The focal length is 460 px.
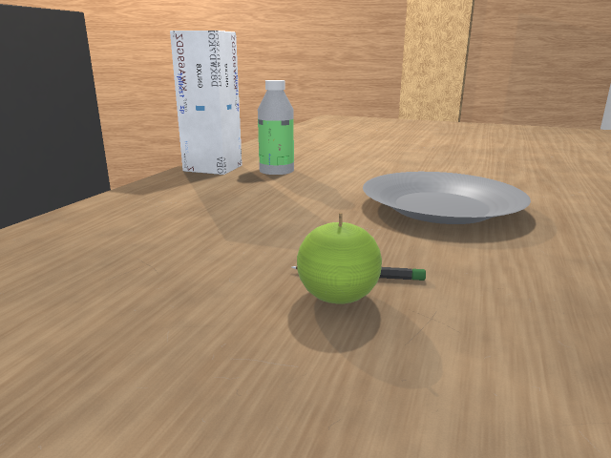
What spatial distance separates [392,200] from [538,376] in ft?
1.090

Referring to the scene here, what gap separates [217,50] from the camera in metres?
0.660

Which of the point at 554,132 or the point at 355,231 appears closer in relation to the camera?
the point at 355,231

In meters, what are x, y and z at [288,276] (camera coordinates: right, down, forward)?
(-0.014, 0.041, 0.398)

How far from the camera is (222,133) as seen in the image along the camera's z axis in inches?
27.73

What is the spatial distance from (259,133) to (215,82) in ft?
0.323

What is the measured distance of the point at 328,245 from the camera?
12.87 inches

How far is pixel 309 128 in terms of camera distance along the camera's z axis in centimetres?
117.2

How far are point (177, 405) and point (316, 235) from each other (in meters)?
0.148

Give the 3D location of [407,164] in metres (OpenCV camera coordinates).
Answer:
(0.176, -0.111, 0.797)

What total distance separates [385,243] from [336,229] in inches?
5.57

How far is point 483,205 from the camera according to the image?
57.1cm

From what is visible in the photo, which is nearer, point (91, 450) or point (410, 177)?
point (91, 450)

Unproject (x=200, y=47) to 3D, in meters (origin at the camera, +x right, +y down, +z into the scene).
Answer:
(-0.150, -0.261, 0.665)

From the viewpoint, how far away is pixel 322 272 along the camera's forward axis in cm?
32.5

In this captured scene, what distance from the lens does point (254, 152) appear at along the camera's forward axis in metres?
0.890

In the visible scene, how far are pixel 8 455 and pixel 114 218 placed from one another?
1.135ft

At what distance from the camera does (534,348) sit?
0.301 meters

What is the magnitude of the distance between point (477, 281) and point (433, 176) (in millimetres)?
284

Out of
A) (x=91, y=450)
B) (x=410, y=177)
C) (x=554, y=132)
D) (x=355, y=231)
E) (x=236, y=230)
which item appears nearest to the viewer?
(x=91, y=450)

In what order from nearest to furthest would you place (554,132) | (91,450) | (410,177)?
1. (91,450)
2. (410,177)
3. (554,132)

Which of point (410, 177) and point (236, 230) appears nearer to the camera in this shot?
point (236, 230)

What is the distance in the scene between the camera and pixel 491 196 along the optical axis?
1.930 feet
